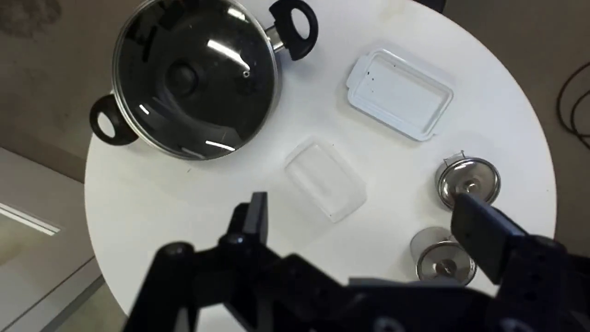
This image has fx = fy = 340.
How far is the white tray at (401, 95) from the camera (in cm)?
57.6
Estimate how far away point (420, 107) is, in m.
0.58
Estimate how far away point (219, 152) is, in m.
0.56
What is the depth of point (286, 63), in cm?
58.5
